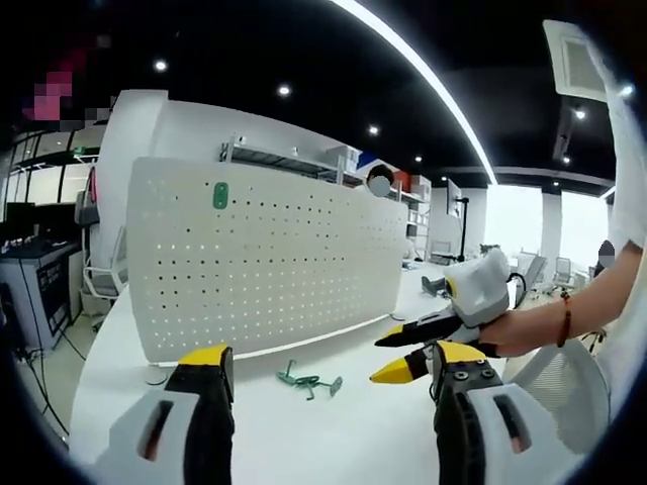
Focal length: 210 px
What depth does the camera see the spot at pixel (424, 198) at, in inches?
185.1 in

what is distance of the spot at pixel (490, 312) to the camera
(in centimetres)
17.3 cm

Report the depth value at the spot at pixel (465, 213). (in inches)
75.0 in

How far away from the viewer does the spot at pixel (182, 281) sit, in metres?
0.291 m

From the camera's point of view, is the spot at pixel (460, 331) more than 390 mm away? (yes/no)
no

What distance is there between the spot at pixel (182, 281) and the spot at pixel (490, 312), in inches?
17.1 in

